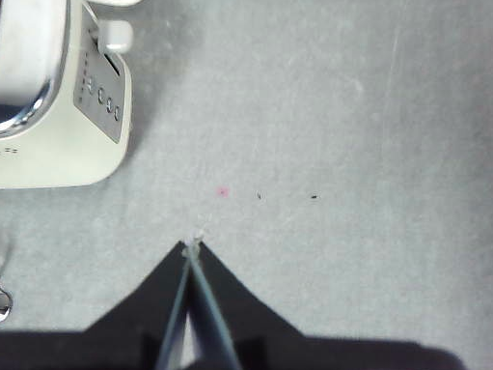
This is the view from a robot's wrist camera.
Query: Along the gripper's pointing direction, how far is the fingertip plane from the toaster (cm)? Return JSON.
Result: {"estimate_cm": 17.7}
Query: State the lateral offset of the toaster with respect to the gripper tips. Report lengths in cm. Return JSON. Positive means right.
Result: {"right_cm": -12.7}
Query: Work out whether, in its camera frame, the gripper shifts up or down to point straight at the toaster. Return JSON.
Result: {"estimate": "up"}
